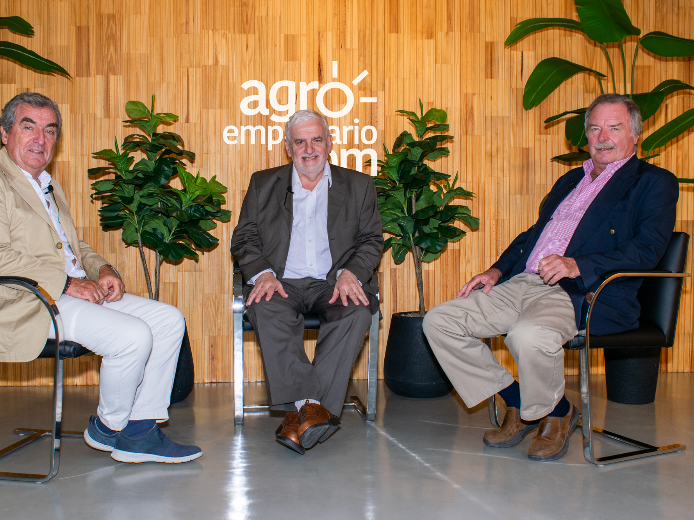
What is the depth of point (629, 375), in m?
3.066
